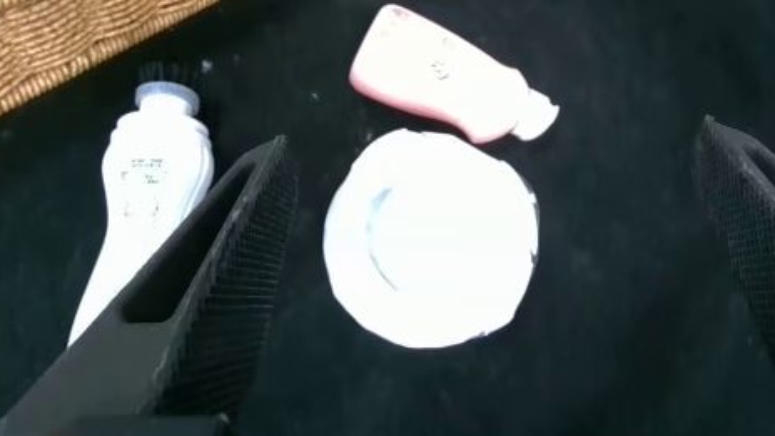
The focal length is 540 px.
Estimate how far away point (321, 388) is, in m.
0.24
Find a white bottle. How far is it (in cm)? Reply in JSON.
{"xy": [157, 156], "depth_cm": 22.0}
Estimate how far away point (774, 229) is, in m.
0.09
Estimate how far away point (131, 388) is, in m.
0.06
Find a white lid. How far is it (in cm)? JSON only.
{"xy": [540, 111], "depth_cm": 30.6}
